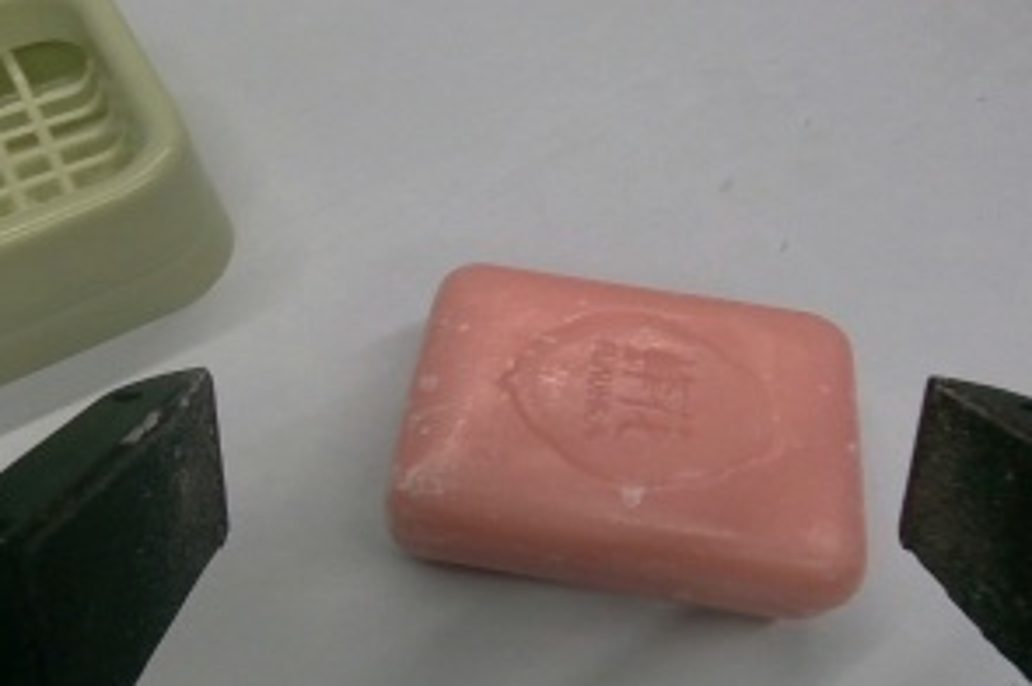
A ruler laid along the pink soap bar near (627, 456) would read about 7.4cm.
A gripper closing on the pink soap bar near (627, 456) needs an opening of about 5.2cm.
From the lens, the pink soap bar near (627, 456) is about 12.2cm away.
